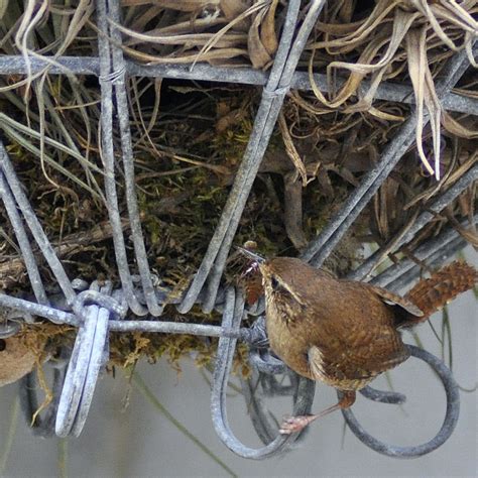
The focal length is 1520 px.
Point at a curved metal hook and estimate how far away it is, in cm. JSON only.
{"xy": [223, 378], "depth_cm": 53.2}
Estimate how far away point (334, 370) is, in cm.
54.3
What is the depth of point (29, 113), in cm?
50.1
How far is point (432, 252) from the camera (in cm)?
57.6
